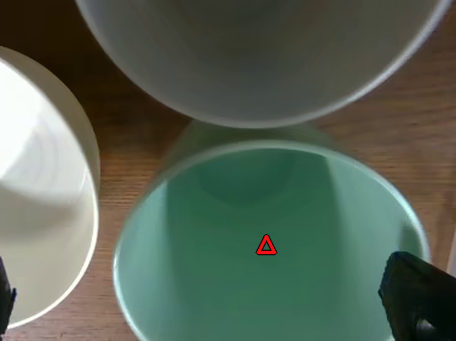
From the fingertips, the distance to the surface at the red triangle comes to 7.3 cm.
